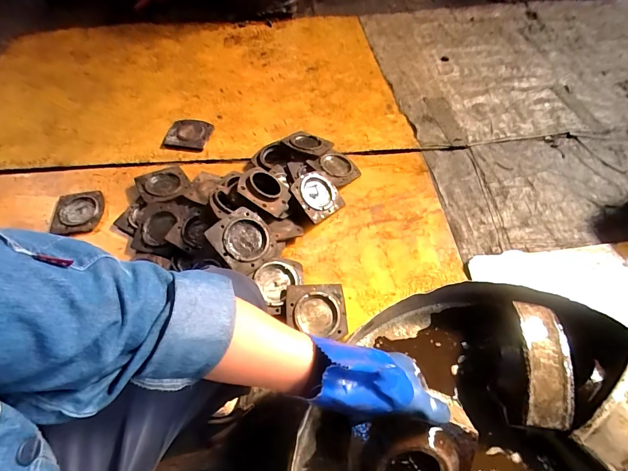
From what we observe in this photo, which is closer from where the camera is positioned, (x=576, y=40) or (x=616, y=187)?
(x=616, y=187)

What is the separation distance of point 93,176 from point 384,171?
104.2 cm

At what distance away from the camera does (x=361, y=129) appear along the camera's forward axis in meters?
1.296

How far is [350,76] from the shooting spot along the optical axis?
1546mm

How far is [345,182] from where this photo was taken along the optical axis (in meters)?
1.078

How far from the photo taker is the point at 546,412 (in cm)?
41.9

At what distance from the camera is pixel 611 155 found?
1.265m

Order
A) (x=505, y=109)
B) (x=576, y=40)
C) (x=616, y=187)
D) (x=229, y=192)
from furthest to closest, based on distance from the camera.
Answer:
1. (x=576, y=40)
2. (x=505, y=109)
3. (x=616, y=187)
4. (x=229, y=192)

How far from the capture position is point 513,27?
1878 mm

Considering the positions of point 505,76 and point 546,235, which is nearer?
point 546,235

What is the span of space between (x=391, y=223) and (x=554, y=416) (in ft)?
2.131

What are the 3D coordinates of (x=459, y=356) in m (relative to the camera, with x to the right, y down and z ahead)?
(0.213, 0.178, 0.496)

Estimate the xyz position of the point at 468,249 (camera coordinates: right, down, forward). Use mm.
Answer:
(447, 41, 975)

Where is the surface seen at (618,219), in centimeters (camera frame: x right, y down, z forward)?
(94.6, -4.9, 105.0)

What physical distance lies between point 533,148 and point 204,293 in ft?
4.454

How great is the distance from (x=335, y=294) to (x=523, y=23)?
1997 millimetres

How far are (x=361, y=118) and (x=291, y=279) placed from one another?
0.809 metres

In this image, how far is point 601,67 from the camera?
1603 mm

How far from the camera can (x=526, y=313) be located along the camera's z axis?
1.552ft

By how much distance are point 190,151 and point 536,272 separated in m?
1.178

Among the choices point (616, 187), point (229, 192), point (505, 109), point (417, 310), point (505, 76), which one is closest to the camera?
point (417, 310)

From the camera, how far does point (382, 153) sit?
1.187 metres

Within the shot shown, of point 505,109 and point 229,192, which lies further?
point 505,109
